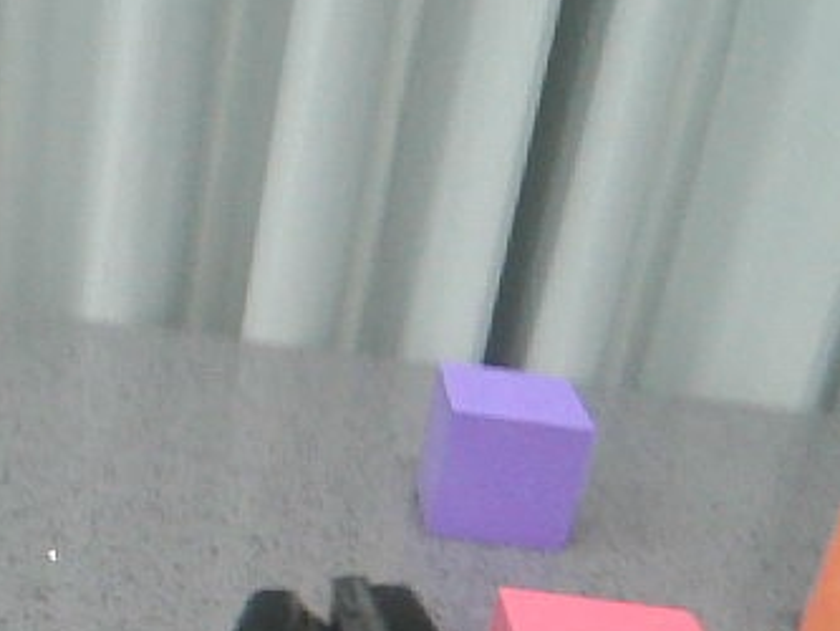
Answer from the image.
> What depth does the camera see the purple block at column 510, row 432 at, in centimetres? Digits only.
50.5
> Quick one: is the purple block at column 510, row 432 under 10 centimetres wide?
yes
